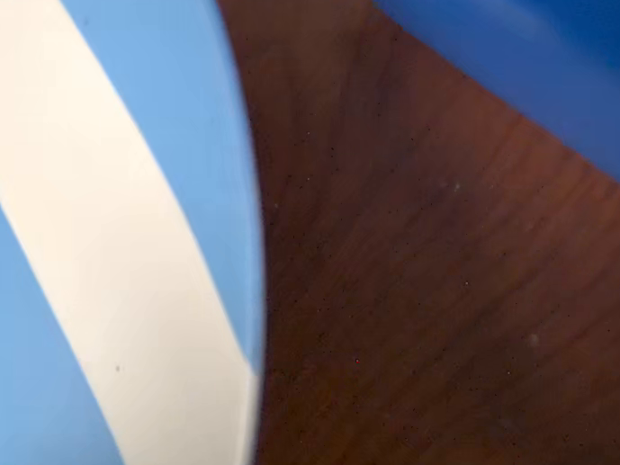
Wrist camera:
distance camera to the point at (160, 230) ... 78 mm
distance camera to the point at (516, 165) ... 120 mm
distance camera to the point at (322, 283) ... 125 mm
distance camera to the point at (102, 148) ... 83 mm
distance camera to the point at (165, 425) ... 76 mm
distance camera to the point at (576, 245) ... 118 mm
